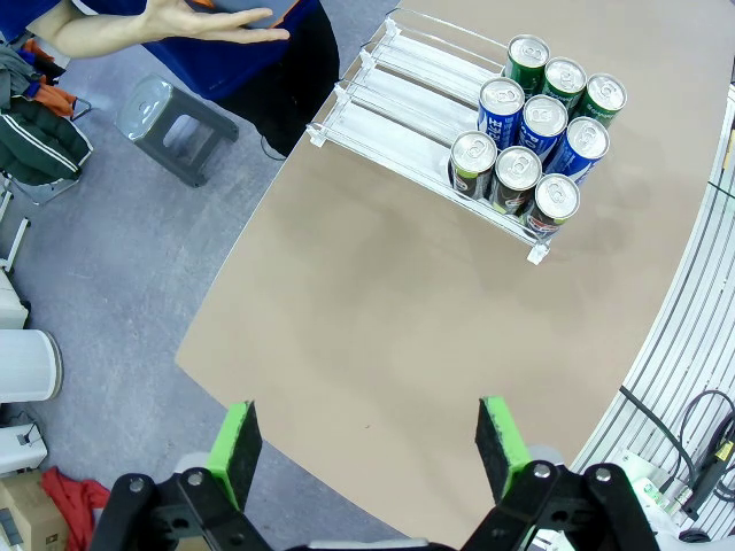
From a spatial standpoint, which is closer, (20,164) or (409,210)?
(409,210)

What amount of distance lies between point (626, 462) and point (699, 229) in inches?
17.54

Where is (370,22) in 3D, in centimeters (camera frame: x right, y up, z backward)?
(0.7, 114.2, -159.8)

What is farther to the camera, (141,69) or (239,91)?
(141,69)

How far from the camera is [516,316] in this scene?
524mm

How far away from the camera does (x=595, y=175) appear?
0.517 m

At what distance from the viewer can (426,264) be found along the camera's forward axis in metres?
0.554

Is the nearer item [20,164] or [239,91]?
[239,91]

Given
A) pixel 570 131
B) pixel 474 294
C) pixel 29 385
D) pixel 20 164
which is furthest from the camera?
pixel 29 385

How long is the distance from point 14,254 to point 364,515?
245.8cm

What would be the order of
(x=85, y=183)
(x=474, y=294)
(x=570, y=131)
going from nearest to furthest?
(x=570, y=131)
(x=474, y=294)
(x=85, y=183)

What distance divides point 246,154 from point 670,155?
153.2 cm

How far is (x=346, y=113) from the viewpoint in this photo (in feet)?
1.953

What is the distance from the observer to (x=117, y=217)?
5.705 ft

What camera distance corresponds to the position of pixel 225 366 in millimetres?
601

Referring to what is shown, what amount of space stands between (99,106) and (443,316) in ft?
7.795

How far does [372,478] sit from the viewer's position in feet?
1.772

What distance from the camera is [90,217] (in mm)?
1785

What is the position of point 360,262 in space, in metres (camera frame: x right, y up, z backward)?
(-0.012, 0.022, -0.573)

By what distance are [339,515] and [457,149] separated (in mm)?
1396

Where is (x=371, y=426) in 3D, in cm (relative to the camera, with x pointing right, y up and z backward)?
(0.4, -20.6, -54.8)

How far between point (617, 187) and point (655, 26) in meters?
0.356

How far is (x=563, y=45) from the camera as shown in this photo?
540mm
